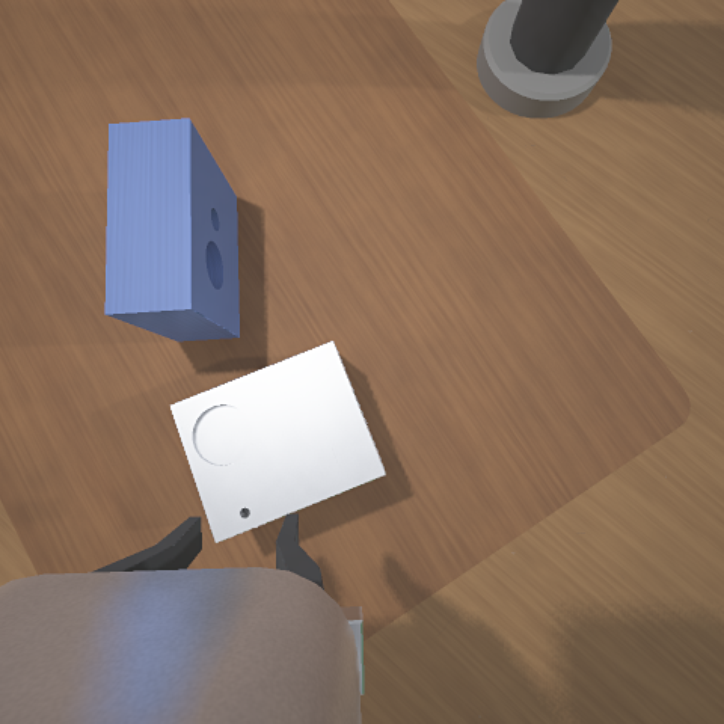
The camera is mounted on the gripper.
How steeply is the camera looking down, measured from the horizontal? 83°.
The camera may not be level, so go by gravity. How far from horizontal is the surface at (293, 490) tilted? 0°.
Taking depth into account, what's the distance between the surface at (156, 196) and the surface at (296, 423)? 14.1 centimeters.
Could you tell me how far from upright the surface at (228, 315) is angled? 0°.
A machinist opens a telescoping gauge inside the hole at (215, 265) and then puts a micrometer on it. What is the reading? 2.9 centimeters.
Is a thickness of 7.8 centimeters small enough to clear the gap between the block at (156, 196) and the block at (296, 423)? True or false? False.
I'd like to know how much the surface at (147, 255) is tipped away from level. 0°.
